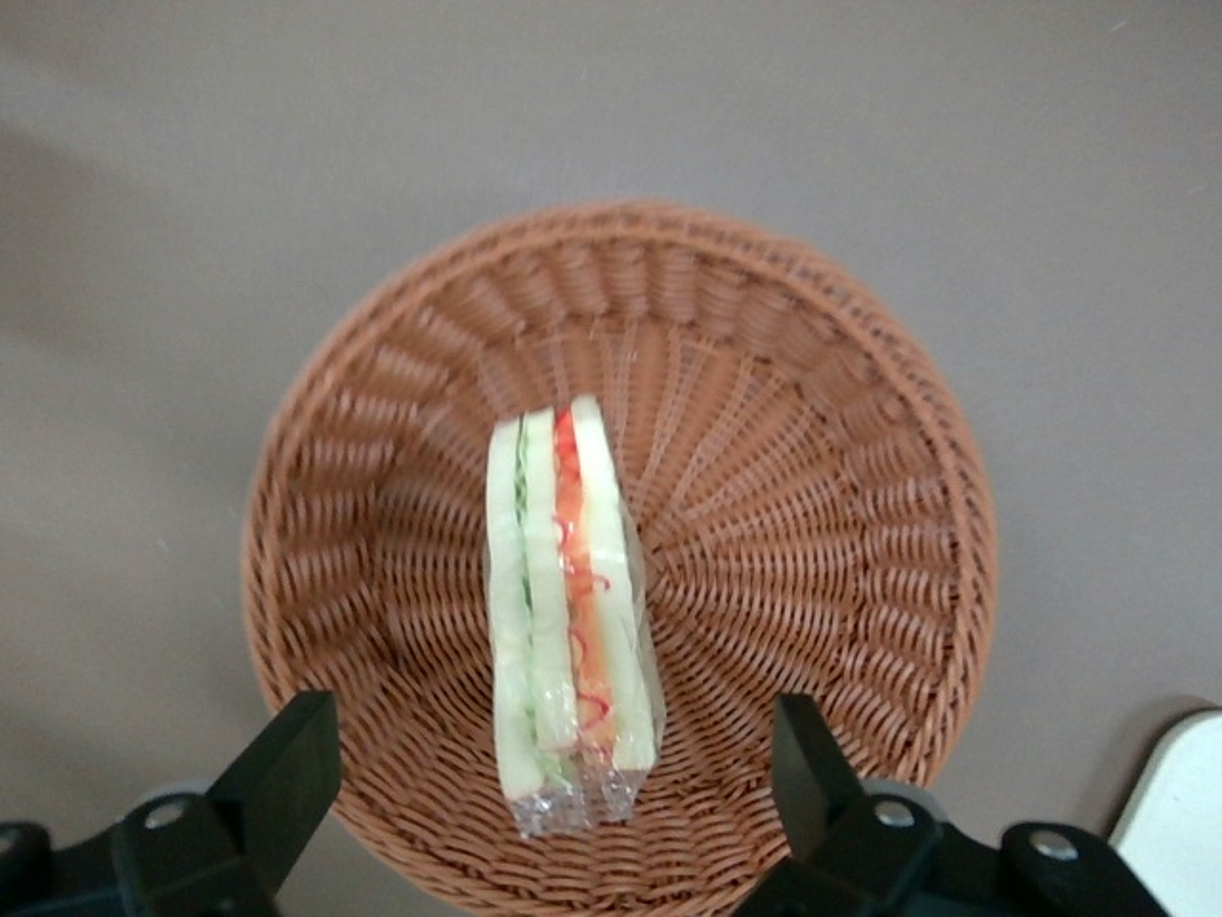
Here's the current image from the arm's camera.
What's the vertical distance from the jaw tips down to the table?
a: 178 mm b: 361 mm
a: 178 mm
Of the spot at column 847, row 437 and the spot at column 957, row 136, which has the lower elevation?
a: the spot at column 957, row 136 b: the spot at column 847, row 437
a: the spot at column 957, row 136
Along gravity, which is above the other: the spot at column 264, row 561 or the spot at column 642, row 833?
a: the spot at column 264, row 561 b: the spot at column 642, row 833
a: the spot at column 264, row 561
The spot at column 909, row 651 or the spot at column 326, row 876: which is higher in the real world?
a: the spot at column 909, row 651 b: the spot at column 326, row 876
a: the spot at column 909, row 651
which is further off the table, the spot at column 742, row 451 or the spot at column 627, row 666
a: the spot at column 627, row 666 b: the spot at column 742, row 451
a: the spot at column 627, row 666
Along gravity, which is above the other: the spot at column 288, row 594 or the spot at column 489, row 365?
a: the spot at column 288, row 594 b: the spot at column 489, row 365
a: the spot at column 288, row 594
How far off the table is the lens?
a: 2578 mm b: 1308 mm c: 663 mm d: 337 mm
d: 337 mm
